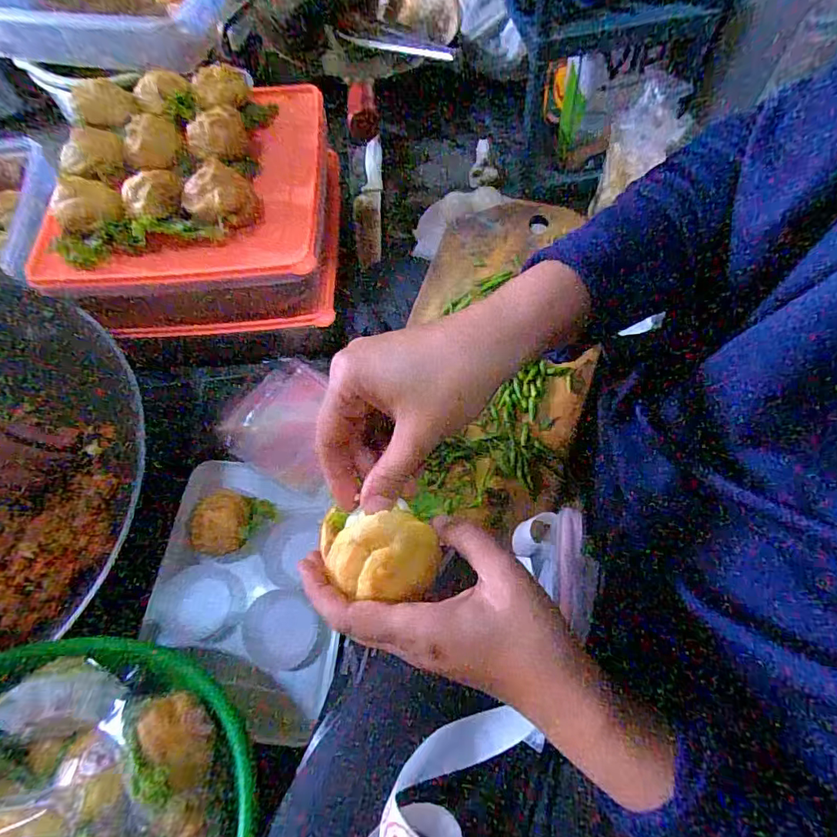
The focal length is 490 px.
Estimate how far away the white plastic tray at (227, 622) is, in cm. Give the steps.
Edges: (254, 468), (254, 740)
True span: about 27.2 cm
Span in pixels = 740 - 468 = 272 px
Depth = focal length * true span / span in pixels = 490 * 27.2 / 272 = 49.0 cm
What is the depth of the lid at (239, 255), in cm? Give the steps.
Edges: (48, 207), (325, 183)
True span: about 30.0 cm
Span in pixels = sqrt((325 - 48)^2 + (207 - 183)^2) = 278 px
Depth = focal length * true span / span in pixels = 490 * 30.0 / 278 = 52.9 cm
